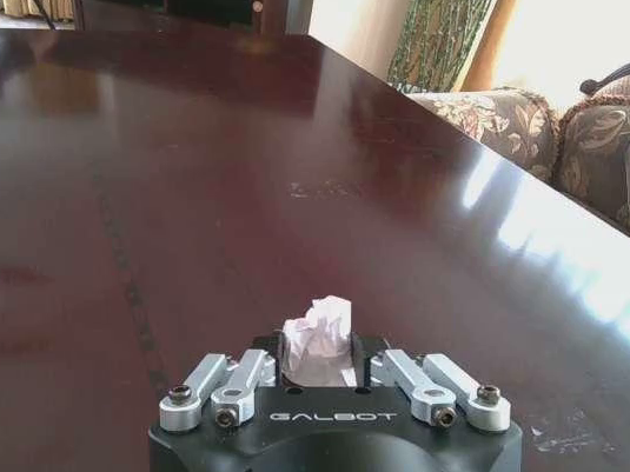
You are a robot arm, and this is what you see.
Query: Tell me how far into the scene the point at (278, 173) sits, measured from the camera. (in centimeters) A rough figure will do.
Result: 37 centimeters.
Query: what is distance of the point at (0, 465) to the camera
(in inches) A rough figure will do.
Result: 6 inches.
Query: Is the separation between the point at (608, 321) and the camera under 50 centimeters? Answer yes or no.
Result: Yes.
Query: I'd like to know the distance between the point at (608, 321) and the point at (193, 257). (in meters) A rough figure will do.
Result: 0.26 meters.
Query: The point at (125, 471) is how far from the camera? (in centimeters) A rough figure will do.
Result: 17 centimeters.
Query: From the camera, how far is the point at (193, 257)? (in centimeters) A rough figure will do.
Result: 28 centimeters.
